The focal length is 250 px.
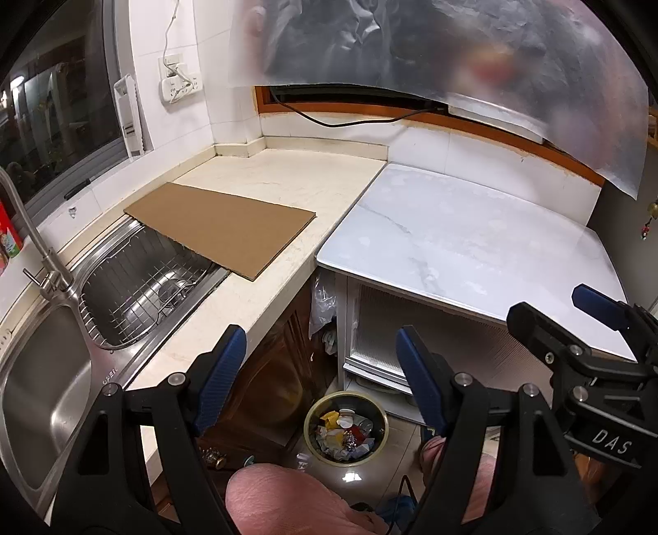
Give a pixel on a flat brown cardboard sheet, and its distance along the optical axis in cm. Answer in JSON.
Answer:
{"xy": [222, 228], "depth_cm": 41.4}

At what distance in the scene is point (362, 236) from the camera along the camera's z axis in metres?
0.383

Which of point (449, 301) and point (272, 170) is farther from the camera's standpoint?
point (272, 170)

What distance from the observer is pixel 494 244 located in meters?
0.353

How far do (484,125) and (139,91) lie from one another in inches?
35.06

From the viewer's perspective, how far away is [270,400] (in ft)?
1.405

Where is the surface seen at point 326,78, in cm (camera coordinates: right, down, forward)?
(0.3, -40.2, 46.7)

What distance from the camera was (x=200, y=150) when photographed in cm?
73.1

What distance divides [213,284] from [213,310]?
4.4 centimetres

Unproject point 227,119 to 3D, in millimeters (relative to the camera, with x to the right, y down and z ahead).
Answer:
(-311, -441, 681)

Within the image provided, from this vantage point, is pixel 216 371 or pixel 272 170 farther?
pixel 272 170

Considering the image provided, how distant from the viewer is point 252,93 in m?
0.644

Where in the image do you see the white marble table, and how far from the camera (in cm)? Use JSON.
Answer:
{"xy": [473, 238], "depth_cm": 36.7}

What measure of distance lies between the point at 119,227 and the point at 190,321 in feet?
1.501

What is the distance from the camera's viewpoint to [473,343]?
340 millimetres

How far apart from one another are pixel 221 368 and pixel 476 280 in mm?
327

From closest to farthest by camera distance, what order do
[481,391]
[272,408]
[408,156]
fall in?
[481,391] < [272,408] < [408,156]

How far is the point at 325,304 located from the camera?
1.365 feet

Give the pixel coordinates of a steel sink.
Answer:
[37, 395]

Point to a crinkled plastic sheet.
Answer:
(431, 49)

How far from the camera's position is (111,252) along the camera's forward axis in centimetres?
44.4

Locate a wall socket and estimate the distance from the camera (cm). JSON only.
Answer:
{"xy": [179, 82], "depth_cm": 53.1}

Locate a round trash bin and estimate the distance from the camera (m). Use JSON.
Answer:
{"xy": [346, 428], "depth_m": 0.696}
